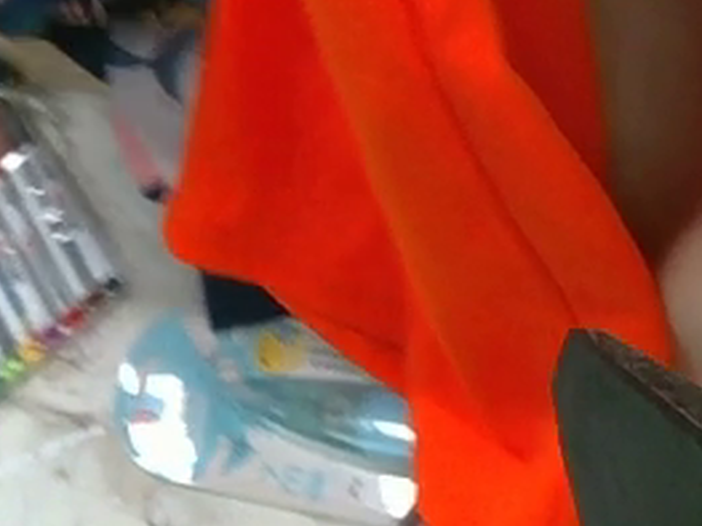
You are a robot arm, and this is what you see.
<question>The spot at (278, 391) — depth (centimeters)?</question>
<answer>47.9 cm, roughly.</answer>
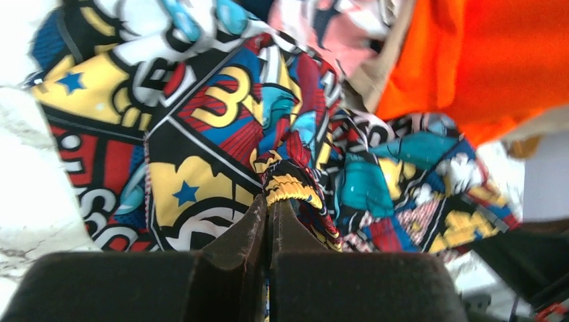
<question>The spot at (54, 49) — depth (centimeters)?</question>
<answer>16.7 cm, roughly.</answer>
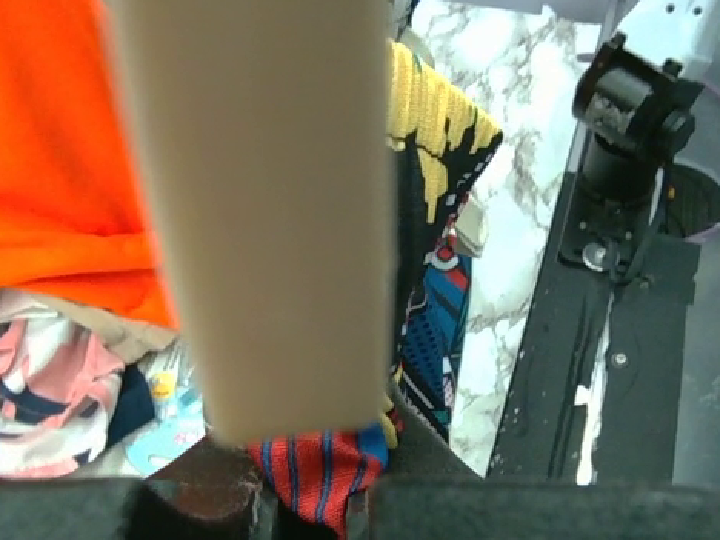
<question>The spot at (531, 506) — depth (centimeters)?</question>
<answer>3.3 cm, roughly.</answer>
